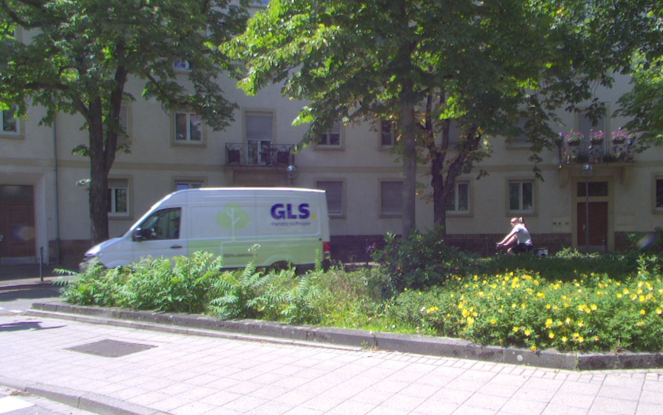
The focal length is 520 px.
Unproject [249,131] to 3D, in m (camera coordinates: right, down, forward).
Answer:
(-3.64, -3.28, 23.86)

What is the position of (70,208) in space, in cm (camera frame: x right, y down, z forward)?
(-1042, 7, 2146)

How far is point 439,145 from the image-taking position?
24.3 m

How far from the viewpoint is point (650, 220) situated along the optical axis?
73.1ft

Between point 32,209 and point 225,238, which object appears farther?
point 32,209

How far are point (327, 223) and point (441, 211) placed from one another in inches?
358

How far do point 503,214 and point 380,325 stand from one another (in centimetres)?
1900

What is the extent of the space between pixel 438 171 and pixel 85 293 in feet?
47.0

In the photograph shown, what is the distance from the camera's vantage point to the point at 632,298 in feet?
16.9

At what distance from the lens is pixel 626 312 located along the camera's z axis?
4956 mm

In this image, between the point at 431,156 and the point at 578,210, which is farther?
the point at 578,210

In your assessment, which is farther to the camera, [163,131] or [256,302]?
[163,131]

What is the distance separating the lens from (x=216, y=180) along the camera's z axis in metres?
23.3

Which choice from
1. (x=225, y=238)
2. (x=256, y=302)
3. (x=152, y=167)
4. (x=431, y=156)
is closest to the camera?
(x=256, y=302)

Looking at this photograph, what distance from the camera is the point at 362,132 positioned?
24.3m

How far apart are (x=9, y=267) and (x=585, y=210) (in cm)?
2407

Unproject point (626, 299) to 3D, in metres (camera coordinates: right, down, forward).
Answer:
(2.95, 0.88, 4.96)

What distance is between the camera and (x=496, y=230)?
23.8 m

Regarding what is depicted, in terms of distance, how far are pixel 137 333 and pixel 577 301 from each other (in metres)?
6.21

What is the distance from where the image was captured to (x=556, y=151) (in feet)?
77.0

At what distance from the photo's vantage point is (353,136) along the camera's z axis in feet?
79.6

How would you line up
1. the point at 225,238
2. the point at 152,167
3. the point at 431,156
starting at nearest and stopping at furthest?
1. the point at 225,238
2. the point at 431,156
3. the point at 152,167

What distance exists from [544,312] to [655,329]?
101 cm
